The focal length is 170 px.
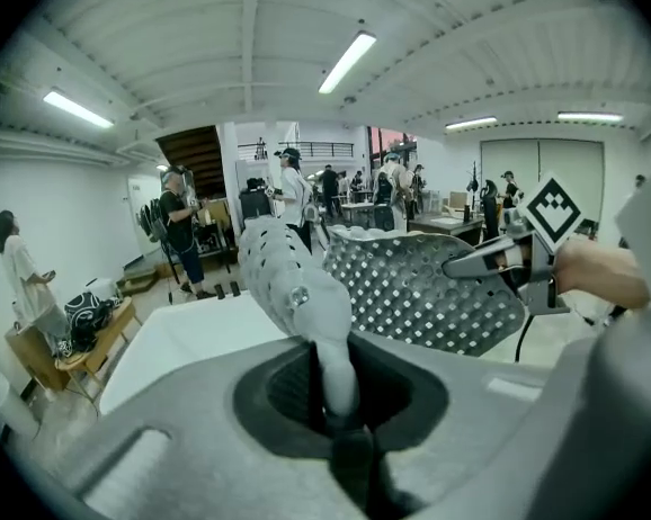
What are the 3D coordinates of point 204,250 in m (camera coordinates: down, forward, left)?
(-0.158, 2.867, 2.293)

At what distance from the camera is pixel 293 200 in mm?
1685

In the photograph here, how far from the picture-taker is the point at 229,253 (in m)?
3.058

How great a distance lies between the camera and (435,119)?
9.459ft

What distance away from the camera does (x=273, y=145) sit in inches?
107.88

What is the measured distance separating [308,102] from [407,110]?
220.7 centimetres

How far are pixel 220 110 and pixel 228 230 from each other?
218.7 centimetres

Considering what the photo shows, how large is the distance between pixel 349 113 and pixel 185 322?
441.2cm

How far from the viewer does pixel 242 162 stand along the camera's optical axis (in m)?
3.855

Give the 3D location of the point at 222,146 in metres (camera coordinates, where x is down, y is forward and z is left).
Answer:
(-2.170, 2.655, 2.046)

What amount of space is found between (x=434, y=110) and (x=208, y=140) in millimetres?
4931

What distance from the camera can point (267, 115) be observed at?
249.3 centimetres

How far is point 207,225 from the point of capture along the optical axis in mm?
2636

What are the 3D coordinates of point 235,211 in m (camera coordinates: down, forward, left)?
(-0.967, 3.143, 1.811)

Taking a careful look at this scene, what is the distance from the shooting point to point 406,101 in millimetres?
2382

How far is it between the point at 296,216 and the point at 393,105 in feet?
10.987

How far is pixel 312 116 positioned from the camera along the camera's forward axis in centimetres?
293.1
